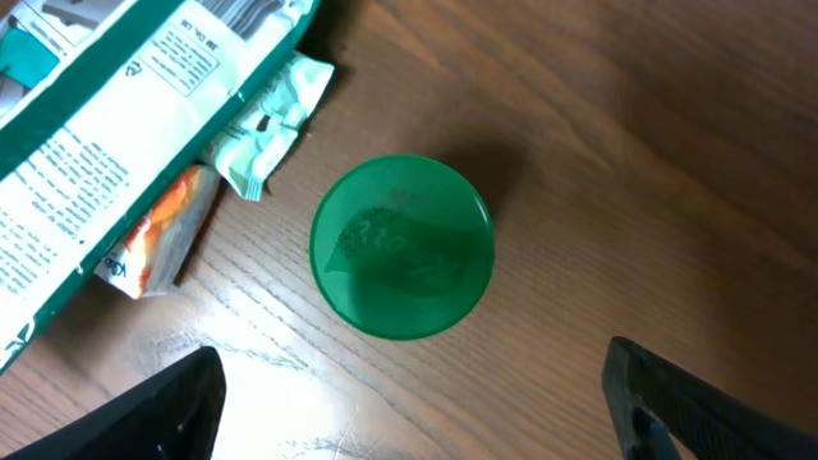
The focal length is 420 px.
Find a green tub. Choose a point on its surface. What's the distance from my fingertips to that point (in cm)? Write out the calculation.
Where the fingertips would meet: at (404, 380), depth ≈ 9.5 cm
Green tub: at (403, 247), depth ≈ 13.5 cm
Ahead = object depth − fingertip depth = 13.5 − 9.5 = 4.0 cm
Right of the fingertips ≈ 0.0 cm
Down from the fingertips ≈ -2.9 cm
Straight-line distance = √(ahead² + right² + down²) = √(4.0² + 0.0² + (-2.9)²) = 4.9 cm
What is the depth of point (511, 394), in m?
0.224
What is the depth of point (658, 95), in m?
0.223
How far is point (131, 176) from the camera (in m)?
0.183
